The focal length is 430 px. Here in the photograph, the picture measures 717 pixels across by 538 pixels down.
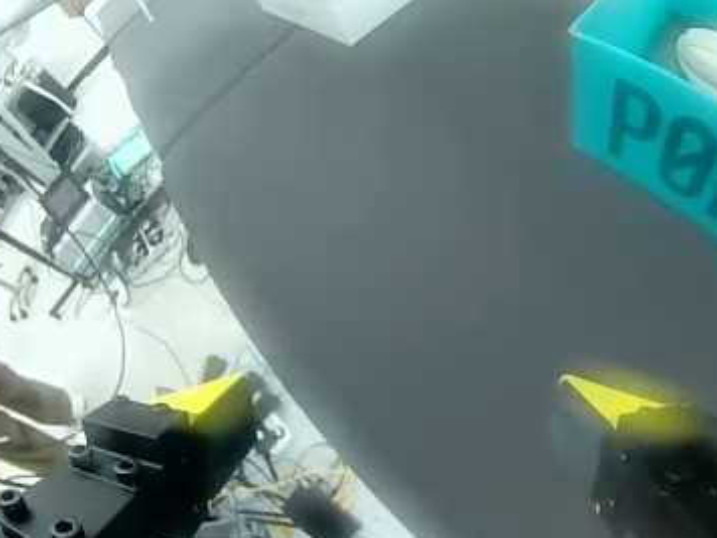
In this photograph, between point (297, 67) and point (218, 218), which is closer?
point (218, 218)

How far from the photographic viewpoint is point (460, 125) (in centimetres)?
48.0

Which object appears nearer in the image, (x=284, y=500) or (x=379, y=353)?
(x=379, y=353)

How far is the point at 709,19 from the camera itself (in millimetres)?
332

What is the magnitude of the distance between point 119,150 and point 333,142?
6.988 feet

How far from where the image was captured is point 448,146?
47.6 centimetres

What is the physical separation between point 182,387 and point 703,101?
1.683 meters

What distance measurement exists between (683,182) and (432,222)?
26.3cm

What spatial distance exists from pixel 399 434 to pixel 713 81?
0.507m

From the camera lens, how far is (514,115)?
0.454 m

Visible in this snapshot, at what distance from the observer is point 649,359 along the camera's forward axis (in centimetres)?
30.3

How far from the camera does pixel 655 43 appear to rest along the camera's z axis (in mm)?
386

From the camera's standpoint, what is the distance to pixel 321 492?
3.339 ft

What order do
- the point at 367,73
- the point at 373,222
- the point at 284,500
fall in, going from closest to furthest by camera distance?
the point at 373,222, the point at 367,73, the point at 284,500

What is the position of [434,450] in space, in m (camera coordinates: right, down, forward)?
(0.064, 0.166, 0.357)

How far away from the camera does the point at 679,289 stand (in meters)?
0.309

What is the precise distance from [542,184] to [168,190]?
59.6 cm

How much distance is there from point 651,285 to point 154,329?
1796mm

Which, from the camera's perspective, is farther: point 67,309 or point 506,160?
point 67,309

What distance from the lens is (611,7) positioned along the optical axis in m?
0.294

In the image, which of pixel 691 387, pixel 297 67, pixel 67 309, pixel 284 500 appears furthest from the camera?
pixel 67 309

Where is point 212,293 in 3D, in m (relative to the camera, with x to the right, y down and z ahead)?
(-0.575, 0.101, 1.605)

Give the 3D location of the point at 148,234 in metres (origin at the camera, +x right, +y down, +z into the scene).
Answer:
(-1.030, -0.144, 1.890)
